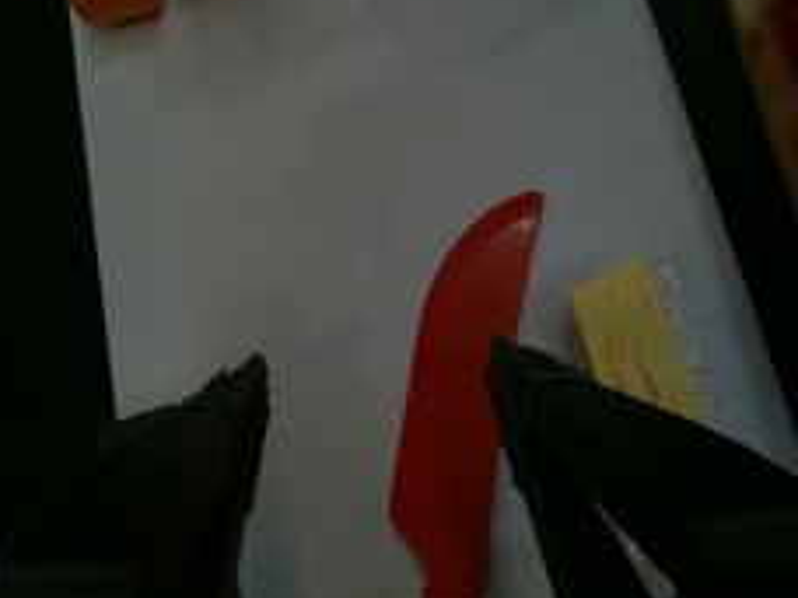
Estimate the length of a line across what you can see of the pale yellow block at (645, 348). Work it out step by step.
Actual size ≈ 3.6 cm
Edges: (587, 364), (695, 335)
Size in pixels = √((695 - 587)² + (364 - 335)²) = 112 px
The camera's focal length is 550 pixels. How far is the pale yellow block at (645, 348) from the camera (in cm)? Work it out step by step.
Distance = focal length × actual size / size in pixels = 550 × 3.6 / 112 = 17.7 cm
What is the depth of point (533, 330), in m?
0.219
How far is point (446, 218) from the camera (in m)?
0.235
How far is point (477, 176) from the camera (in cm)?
23.3
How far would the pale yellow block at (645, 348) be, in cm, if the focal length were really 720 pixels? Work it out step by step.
Distance = focal length × actual size / size in pixels = 720 × 3.6 / 112 = 23.1 cm
